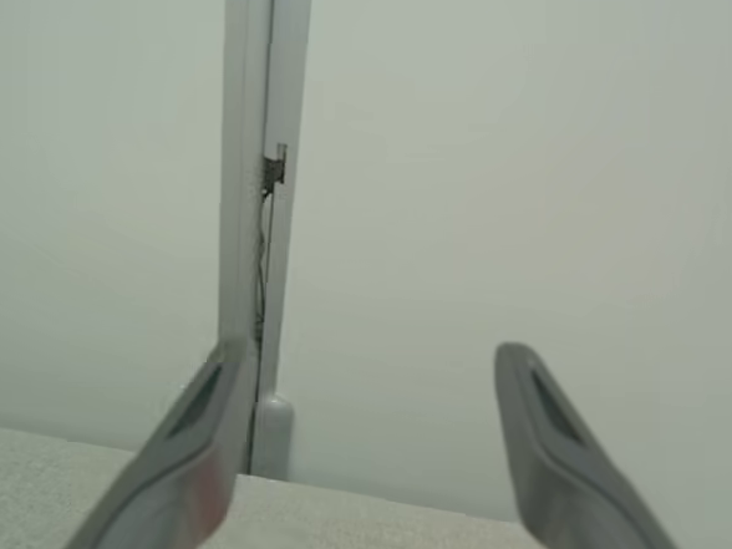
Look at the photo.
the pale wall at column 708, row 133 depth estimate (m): 0.469
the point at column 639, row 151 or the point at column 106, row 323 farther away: point at column 106, row 323
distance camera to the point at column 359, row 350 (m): 0.588
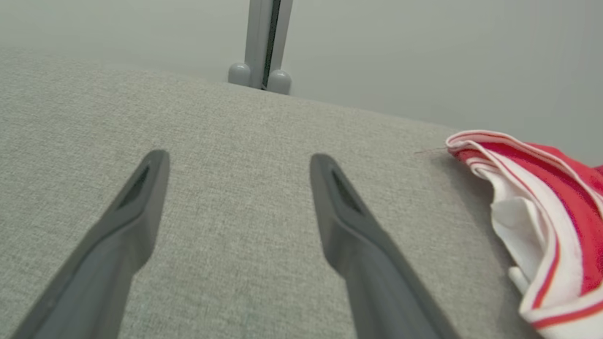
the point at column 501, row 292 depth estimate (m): 0.198
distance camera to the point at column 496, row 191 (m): 0.220
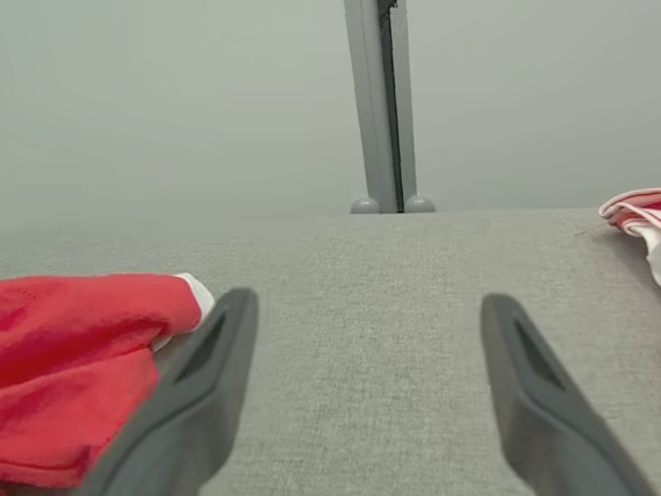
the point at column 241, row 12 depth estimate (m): 0.649
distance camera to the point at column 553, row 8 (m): 0.570
